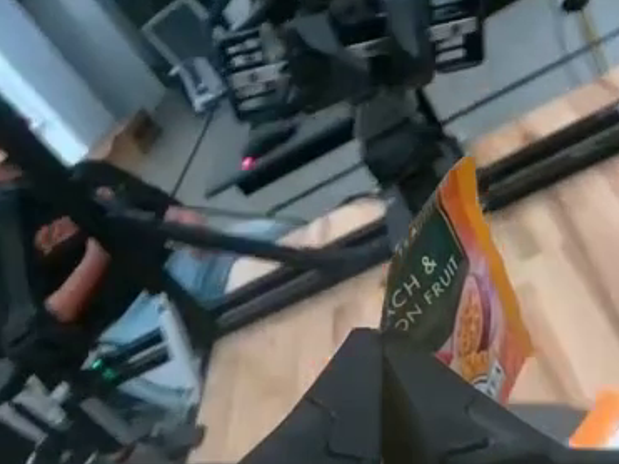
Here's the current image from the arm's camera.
the surface at x=426, y=312 depth value = 11.6 cm
farther item, the surface at x=135, y=348 vs the surface at x=177, y=52 = The surface at x=177, y=52
range to the surface at x=427, y=164 = 62.9 cm
